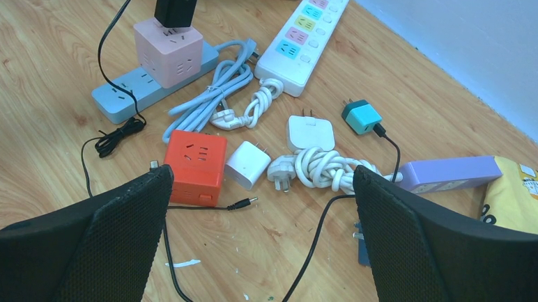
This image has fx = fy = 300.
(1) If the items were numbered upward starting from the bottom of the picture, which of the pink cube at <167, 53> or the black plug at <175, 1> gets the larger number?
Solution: the black plug
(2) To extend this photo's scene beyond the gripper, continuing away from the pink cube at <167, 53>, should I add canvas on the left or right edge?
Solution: right
